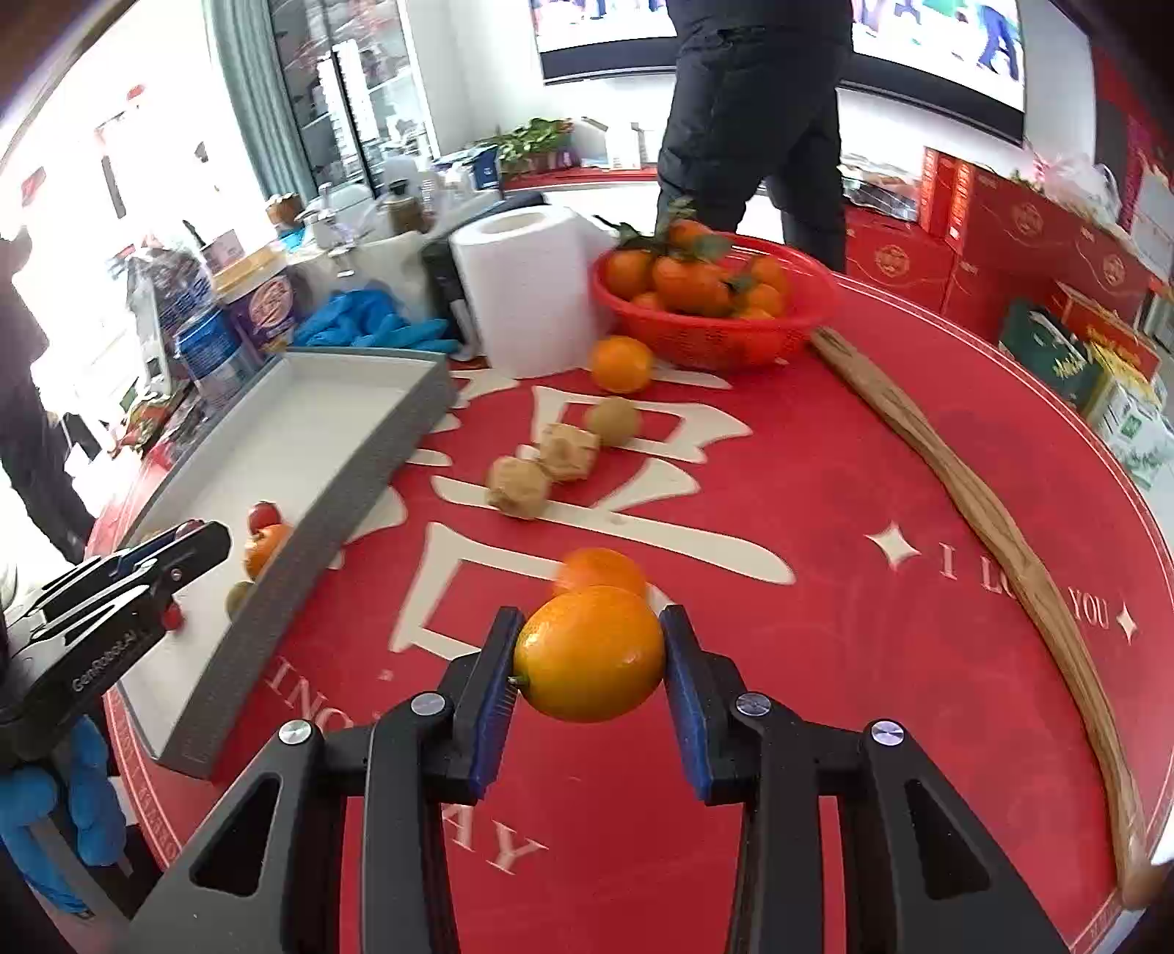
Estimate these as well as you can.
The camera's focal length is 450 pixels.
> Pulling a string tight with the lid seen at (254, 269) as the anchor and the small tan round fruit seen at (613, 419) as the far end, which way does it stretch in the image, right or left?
right
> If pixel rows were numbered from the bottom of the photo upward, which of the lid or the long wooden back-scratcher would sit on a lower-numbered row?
the long wooden back-scratcher
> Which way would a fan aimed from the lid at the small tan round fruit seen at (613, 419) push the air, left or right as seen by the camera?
right
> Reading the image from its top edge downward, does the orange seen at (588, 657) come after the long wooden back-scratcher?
yes
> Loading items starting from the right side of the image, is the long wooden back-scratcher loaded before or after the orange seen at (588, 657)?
before
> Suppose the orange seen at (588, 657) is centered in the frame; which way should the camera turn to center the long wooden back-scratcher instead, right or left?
right
